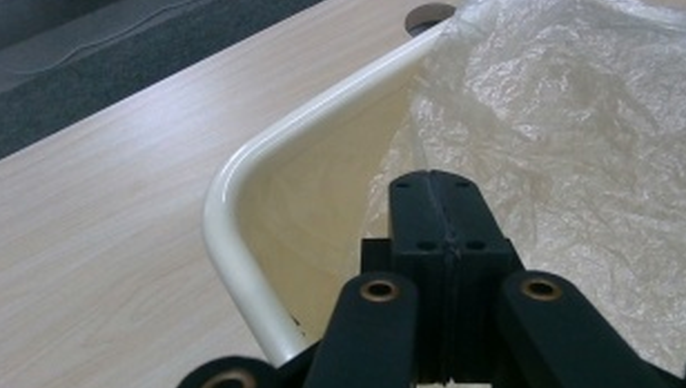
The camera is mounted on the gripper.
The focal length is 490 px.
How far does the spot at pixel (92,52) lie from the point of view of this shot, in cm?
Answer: about 146.2 centimeters
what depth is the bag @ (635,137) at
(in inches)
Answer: about 5.8 inches
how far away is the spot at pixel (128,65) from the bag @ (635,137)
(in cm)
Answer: about 148.0 centimeters
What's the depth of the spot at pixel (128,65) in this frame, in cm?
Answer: about 141.0 centimeters
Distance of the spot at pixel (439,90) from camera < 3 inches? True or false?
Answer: false
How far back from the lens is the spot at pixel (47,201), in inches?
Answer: about 13.0 inches
